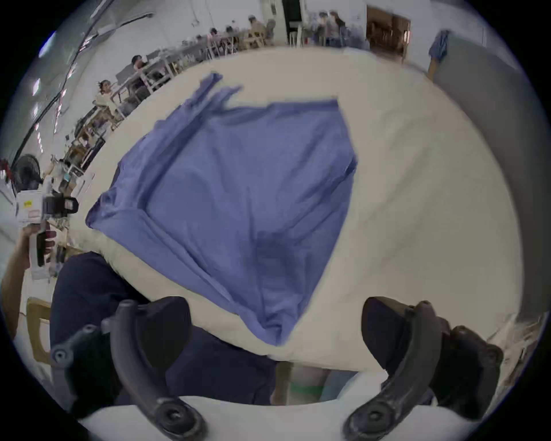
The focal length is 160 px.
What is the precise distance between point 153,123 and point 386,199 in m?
0.717

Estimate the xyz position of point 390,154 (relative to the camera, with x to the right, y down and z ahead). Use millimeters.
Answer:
(203, -116, 227)

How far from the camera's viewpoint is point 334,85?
34.6 centimetres

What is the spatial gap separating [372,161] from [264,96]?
31.8 cm

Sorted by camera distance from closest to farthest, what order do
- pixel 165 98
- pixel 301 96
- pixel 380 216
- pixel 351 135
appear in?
pixel 380 216
pixel 351 135
pixel 301 96
pixel 165 98

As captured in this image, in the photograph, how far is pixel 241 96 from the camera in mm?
366

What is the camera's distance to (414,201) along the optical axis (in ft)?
0.635

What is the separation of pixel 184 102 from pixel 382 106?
60.9 cm

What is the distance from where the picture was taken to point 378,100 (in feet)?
1.002

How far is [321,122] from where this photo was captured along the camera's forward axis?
0.879ft

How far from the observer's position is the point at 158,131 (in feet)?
1.178

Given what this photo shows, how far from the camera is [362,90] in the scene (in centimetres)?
33.2

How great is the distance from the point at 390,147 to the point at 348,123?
3.71 inches

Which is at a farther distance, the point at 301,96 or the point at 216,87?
the point at 216,87

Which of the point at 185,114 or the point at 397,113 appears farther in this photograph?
the point at 185,114

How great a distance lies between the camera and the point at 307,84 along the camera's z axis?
0.357m

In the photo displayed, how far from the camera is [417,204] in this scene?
19.3 cm

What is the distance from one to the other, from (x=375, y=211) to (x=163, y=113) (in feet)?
2.396

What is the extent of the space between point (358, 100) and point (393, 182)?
0.265 m

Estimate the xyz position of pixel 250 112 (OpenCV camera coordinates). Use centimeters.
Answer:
(-5.5, -24.0, 30.8)

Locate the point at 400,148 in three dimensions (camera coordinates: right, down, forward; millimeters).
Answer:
(239, -137, 231)

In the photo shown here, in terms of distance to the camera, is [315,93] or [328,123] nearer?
[328,123]

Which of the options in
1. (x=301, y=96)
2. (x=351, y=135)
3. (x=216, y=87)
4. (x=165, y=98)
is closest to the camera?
(x=351, y=135)
